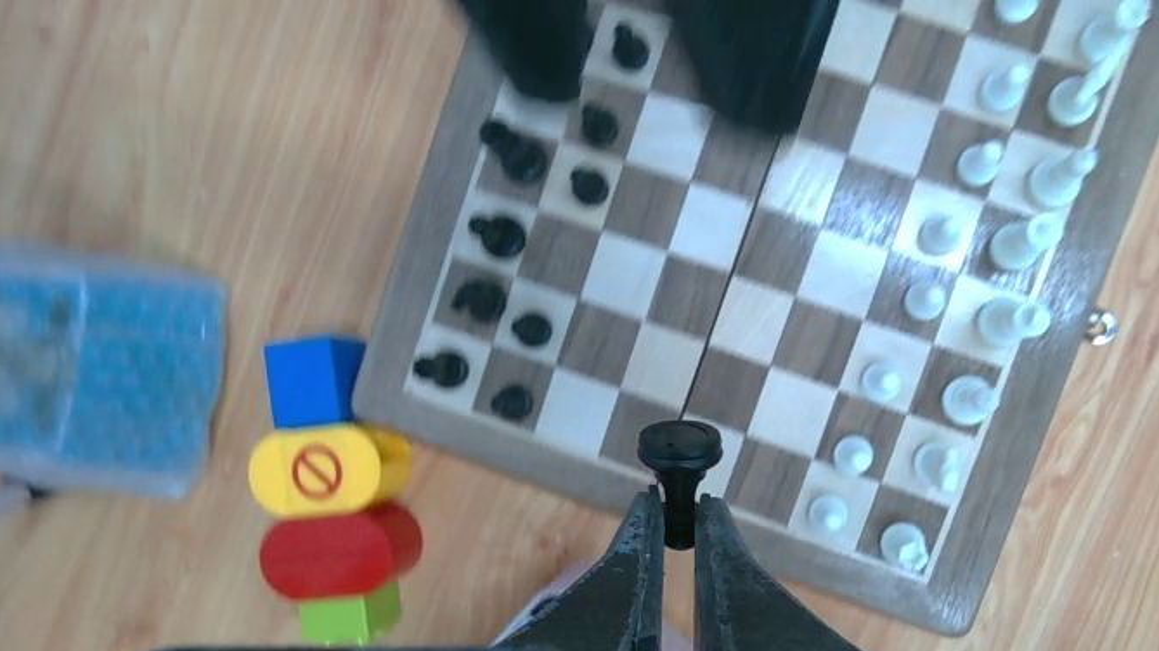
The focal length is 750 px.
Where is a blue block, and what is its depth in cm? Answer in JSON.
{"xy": [310, 362], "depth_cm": 32.8}
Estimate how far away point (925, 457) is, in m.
0.30
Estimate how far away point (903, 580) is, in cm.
31.2
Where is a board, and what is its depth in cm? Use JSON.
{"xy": [719, 284], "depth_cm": 31.5}
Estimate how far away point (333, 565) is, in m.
0.33
